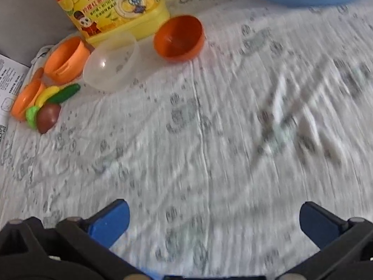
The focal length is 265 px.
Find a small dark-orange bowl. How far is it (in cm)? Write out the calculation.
Position in the image: (180, 37)
Edge pixels: (161, 58), (199, 20)
Span in the image = sqrt((199 - 161)^2 + (58 - 20)^2) = 54 px
Physical span: about 6.7 cm
Distance = focal length * physical span / span in the image = 265 * 6.7 / 54 = 32.9 cm
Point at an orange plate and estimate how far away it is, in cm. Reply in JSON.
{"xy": [26, 98], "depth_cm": 43.9}
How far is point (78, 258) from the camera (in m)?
0.067
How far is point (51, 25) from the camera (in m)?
0.508
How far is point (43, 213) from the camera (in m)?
0.291
